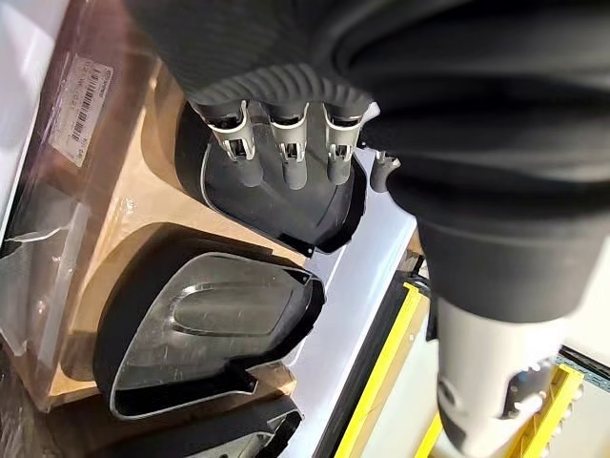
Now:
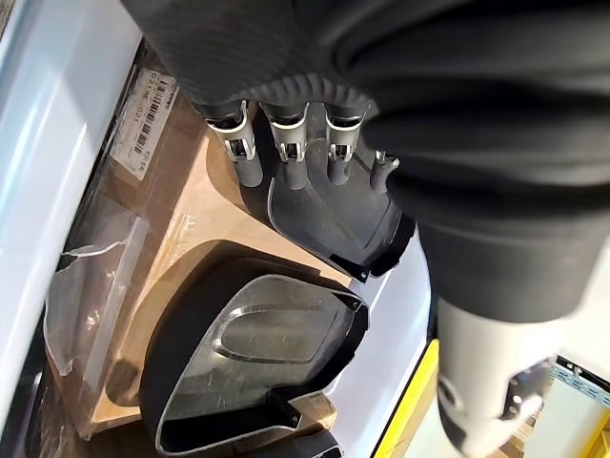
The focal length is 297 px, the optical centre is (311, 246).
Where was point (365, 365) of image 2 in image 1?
[325, 335]
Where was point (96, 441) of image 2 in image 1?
[55, 414]
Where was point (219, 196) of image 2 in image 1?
[158, 179]
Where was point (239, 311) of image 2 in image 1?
[190, 289]
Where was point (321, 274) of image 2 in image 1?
[273, 253]
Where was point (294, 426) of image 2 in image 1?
[251, 390]
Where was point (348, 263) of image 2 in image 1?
[297, 242]
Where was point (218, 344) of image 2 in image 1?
[172, 321]
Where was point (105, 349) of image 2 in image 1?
[56, 329]
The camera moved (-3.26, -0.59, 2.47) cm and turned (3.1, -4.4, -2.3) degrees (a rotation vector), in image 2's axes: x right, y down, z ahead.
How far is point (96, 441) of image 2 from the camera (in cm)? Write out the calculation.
In image 1: (55, 414)
Lens distortion: small
With the camera's turn undone = (55, 414) rotated by (-3.1, 4.4, 2.3) degrees = (79, 415)
Shift in y = 415 - 441 = -26 px
Pixels from centre = 415 - 246 = 169 px
Depth = (focal length × move down - pixels from centre × move ahead) / shift = (297 × (-0.59) - 169 × 2.47) / (-26) = (-175.23 - 417.43) / (-26) = -592.66 / (-26) = 22.8 cm
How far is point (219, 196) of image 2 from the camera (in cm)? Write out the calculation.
In image 1: (158, 179)
Lens distortion: small
With the camera's turn undone = (158, 179) rotated by (-3.1, 4.4, 2.3) degrees = (190, 192)
Shift in x = 190 - 219 = -29 px
Pixels from centre = 190 - 311 = -121 px
Depth = (focal length × move right - pixels from centre × move ahead) / shift = (297 × (-3.26) - (-121) × 2.47) / (-29) = (-968.22 - (-298.87)) / (-29) = -669.35 / (-29) = 23.1 cm
